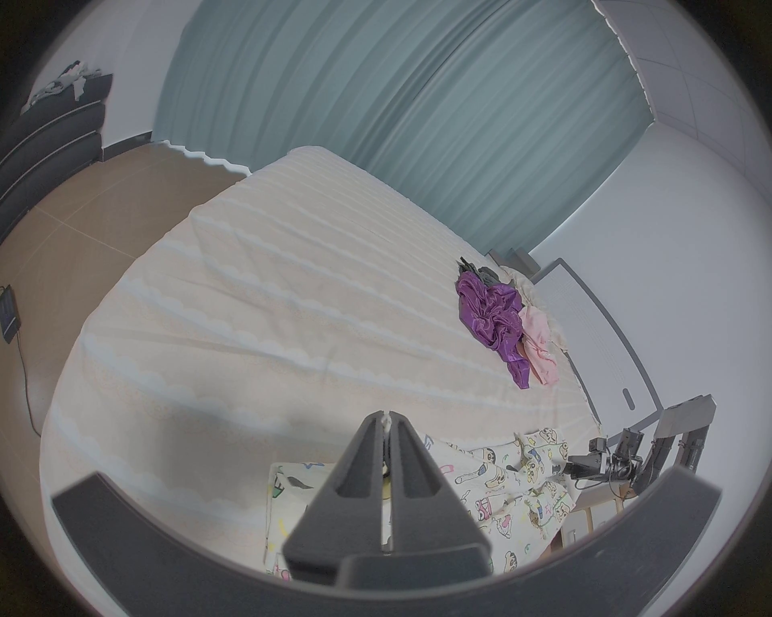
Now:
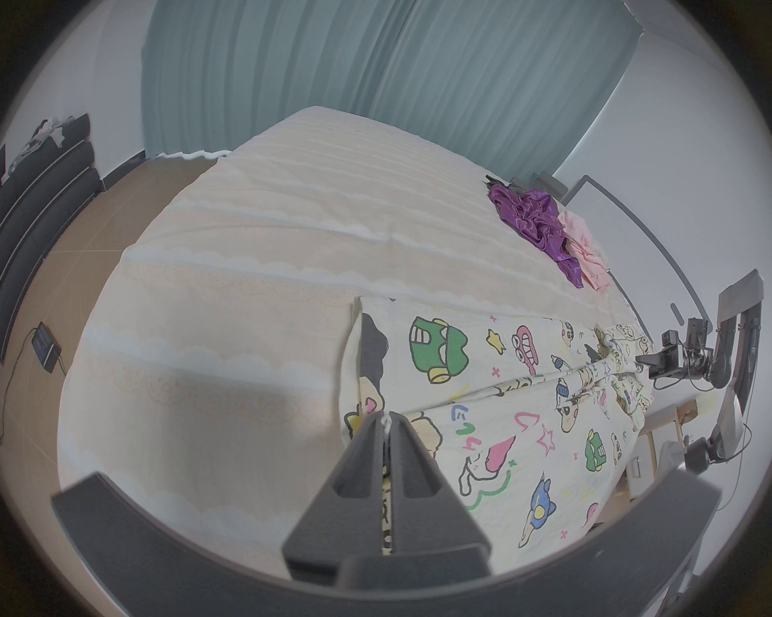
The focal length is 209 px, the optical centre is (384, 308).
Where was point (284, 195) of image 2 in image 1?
[235, 298]
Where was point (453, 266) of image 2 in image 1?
[383, 399]
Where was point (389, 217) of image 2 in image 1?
[335, 336]
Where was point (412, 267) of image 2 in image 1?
[339, 406]
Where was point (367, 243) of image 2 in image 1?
[302, 376]
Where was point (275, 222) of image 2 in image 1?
[219, 340]
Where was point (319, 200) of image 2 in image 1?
[268, 310]
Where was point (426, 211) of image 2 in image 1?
[378, 322]
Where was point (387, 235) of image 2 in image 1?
[324, 364]
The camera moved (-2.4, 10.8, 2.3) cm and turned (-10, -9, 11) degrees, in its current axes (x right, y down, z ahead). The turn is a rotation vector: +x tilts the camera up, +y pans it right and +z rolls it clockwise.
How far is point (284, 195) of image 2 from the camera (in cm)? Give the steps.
Same point in image 1: (235, 298)
Lens distortion: too large to triangulate
Estimated depth ≈ 20.6 cm
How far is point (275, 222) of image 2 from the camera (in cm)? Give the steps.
Same point in image 1: (219, 340)
Lens distortion: too large to triangulate
Estimated depth ≈ 17.6 cm
